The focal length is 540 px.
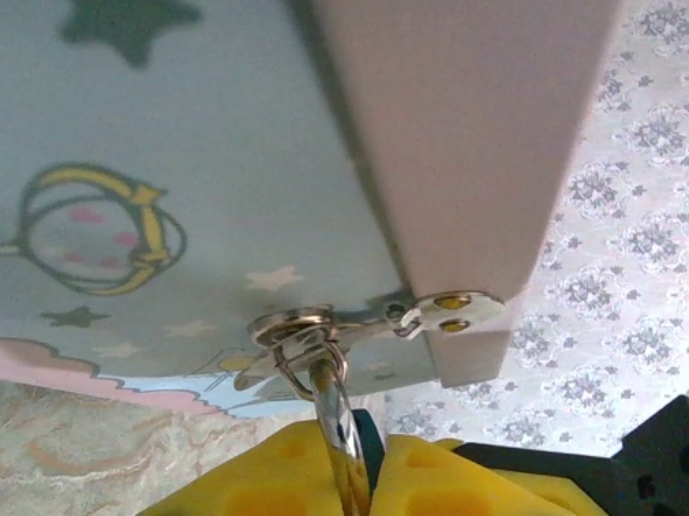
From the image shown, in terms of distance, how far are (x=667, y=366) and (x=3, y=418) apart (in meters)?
0.638

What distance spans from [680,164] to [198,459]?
57.2cm

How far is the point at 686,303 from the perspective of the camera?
1.880ft

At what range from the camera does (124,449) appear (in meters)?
0.164

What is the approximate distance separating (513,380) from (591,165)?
255 millimetres

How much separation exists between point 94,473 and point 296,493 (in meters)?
0.108

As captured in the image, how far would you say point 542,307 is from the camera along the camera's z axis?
60.5cm

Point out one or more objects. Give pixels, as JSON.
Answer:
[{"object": "pale blue tin", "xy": [111, 126]}]

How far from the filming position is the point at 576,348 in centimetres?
60.1

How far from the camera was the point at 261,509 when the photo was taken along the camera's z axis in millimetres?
70

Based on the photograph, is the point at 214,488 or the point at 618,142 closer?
the point at 214,488

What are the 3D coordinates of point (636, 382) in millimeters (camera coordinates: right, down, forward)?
(324, 138, 591)

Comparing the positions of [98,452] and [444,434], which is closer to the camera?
[98,452]

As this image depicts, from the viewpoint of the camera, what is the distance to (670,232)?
0.571m

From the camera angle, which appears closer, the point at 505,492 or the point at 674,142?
the point at 505,492

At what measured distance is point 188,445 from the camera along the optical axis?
0.202 metres

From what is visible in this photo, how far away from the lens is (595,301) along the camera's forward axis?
592 millimetres

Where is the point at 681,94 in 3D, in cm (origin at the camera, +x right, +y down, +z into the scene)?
(35.3, -17.0, 55.8)
